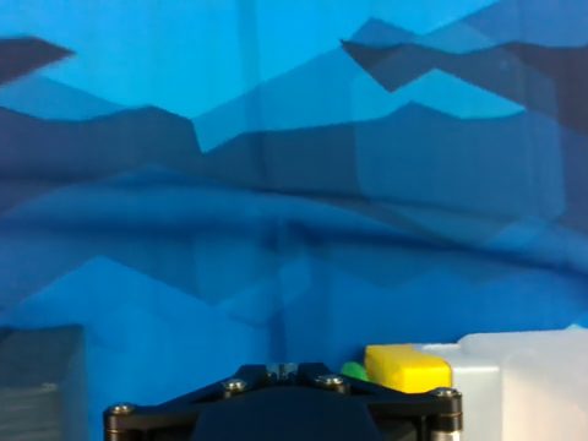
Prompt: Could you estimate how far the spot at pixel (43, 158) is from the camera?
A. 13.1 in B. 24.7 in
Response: A

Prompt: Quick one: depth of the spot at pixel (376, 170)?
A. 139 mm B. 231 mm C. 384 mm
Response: C

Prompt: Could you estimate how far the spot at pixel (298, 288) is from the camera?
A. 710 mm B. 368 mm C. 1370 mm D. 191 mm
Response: B

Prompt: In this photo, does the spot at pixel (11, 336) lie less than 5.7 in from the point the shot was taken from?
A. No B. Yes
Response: A

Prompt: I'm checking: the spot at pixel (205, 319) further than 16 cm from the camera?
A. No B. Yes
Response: B

